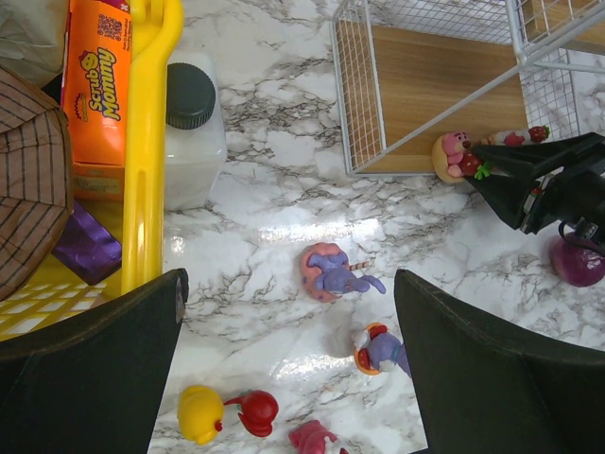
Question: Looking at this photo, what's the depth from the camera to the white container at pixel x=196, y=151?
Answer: Approximately 0.224 meters

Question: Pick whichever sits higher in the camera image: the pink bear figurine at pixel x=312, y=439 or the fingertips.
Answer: The fingertips

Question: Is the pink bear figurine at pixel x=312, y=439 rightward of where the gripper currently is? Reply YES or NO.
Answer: YES

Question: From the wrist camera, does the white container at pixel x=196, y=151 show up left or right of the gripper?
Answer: Left

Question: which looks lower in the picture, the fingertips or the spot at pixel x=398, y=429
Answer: The spot at pixel x=398, y=429

